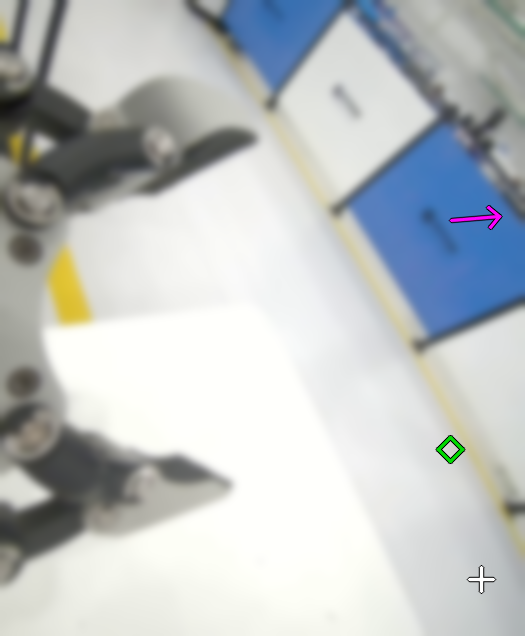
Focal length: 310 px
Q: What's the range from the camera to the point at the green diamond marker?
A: 7.0 feet
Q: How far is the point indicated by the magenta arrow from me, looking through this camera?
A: 7.1 feet
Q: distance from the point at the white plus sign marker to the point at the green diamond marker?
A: 2.4 feet
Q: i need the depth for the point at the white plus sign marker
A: 5.7 feet
